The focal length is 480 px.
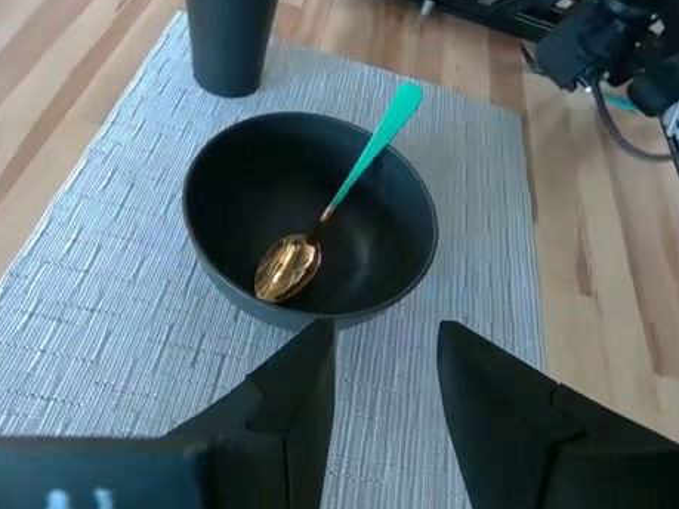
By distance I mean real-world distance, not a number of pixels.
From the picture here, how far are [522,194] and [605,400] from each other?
197 millimetres

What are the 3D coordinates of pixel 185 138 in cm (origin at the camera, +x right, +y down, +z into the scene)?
(-12.5, -9.4, 39.4)

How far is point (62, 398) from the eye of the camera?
0.891 feet

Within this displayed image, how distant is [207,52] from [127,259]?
184 millimetres

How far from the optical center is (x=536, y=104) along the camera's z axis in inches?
21.33

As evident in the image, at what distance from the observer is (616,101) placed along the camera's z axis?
0.587 meters

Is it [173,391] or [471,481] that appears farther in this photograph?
[173,391]

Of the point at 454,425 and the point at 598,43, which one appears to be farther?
the point at 598,43

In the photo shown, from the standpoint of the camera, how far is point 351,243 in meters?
0.350

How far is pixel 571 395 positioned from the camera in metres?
0.069

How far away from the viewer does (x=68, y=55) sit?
1.356 feet

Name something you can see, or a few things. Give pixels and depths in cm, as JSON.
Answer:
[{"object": "bowl", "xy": [312, 213], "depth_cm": 35.7}]

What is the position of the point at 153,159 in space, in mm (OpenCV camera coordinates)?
(-144, -74, 375)

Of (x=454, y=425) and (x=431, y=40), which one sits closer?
(x=454, y=425)

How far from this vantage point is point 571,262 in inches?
16.43

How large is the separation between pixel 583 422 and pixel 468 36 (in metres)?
0.615

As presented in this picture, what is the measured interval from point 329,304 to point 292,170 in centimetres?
10.0

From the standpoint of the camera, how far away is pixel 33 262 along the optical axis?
0.310 meters
